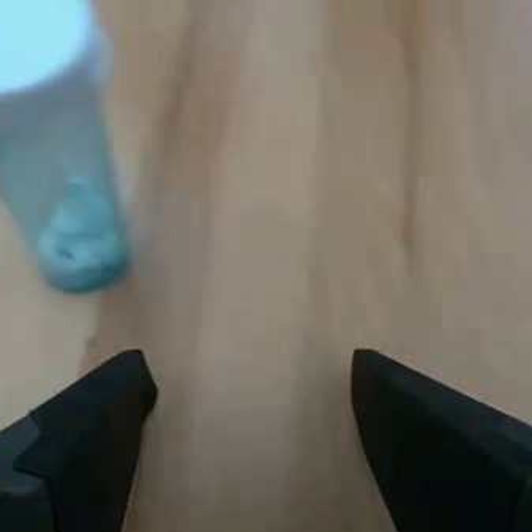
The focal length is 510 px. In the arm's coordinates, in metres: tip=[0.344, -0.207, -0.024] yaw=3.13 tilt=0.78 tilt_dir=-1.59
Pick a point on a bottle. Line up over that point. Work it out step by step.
Bottle: pixel (35, 142)
Where the gripper would land: (240, 378)
Error right in the image ≈ -0.033 m
Error up in the image ≈ 0.021 m
Image right, in the arm's axes = (cos(yaw), sin(yaw)) = (cos(3.13), sin(3.13)) = (-1.000, 0.012)
Image up, in the arm's axes = (-sin(yaw), cos(yaw)) = (-0.012, -1.000)
Move = error right · image right + error up · image up = -0.033 · (-1.000, 0.012) + 0.021 · (-0.012, -1.000) = (0.033, -0.021) m
New position = tip + move = (0.344, -0.207) + (0.033, -0.021) = (0.377, -0.228) m
Length of the move = √(0.033² + (-0.021)²) = 0.039 m
Lined up before moving (within 0.02 m)? 0.039 ≥ 0.02, so no
